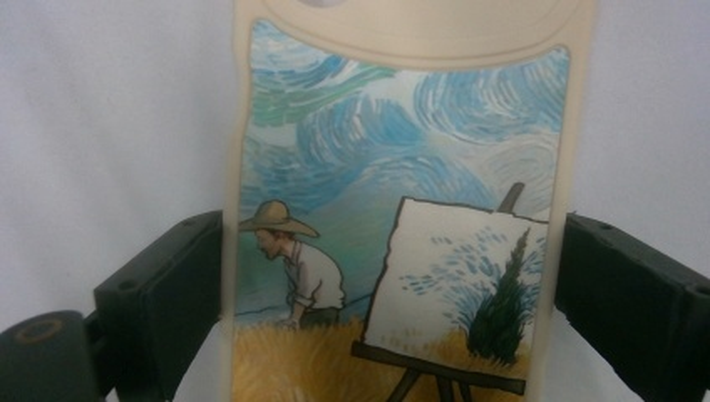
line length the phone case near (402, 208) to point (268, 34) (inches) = 2
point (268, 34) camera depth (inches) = 3
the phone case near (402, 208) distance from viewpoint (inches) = 3
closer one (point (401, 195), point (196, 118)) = point (401, 195)
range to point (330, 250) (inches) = 3
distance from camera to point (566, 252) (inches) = 3
